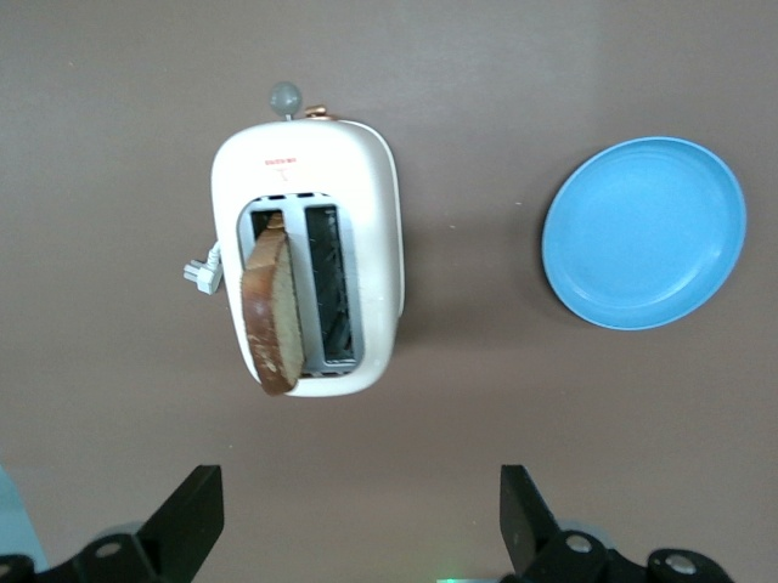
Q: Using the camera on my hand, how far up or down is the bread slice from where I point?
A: Approximately 3.7 cm up.
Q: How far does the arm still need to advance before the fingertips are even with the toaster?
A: About 21.0 cm, forward only.
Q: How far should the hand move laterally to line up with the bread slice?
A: 6.7 cm left, more or less.
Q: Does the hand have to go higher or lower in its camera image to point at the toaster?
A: Move up in the image.
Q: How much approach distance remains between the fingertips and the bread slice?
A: 13.9 cm from the fingertips.
